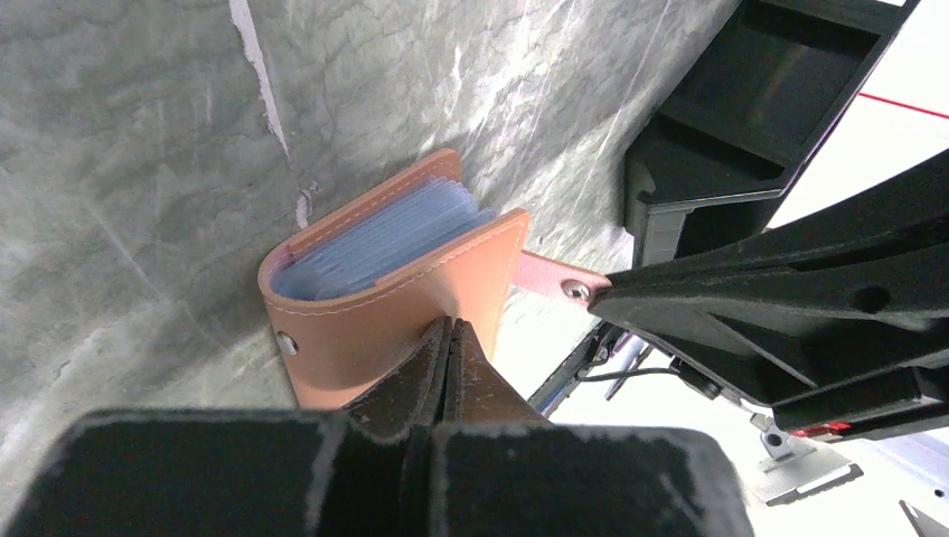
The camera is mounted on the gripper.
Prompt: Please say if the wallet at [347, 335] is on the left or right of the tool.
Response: left

